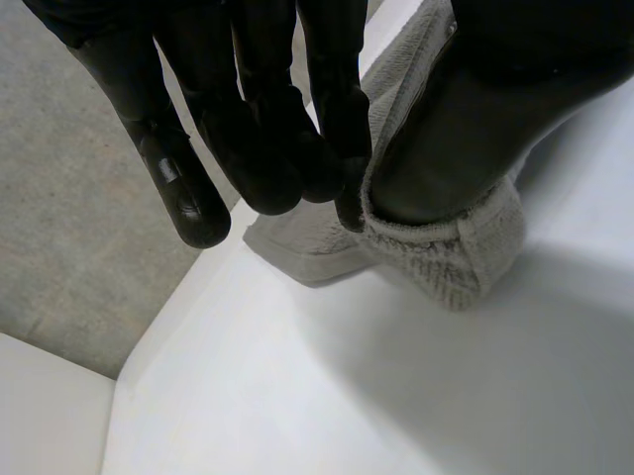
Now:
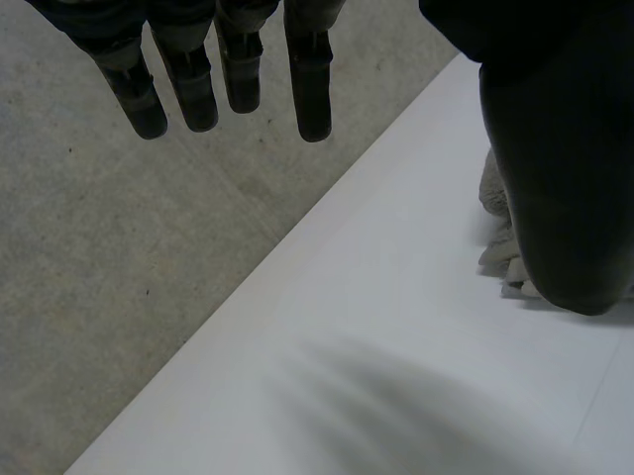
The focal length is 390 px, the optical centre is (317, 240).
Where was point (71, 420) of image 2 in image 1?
[147, 278]
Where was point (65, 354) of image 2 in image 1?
[129, 220]
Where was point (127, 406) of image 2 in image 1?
[193, 264]
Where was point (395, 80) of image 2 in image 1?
out of view
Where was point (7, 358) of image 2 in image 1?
[81, 225]
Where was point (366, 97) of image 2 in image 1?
out of view
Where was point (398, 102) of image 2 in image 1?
out of view
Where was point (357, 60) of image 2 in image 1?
out of view
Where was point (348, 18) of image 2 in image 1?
out of view
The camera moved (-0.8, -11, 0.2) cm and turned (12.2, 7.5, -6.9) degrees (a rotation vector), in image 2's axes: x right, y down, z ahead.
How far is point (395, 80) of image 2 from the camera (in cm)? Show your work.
In image 1: out of view, so can't triangulate
Estimated depth ≈ 82.5 cm
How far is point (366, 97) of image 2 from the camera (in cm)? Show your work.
In image 1: out of view, so can't triangulate
Estimated depth ≈ 78.7 cm
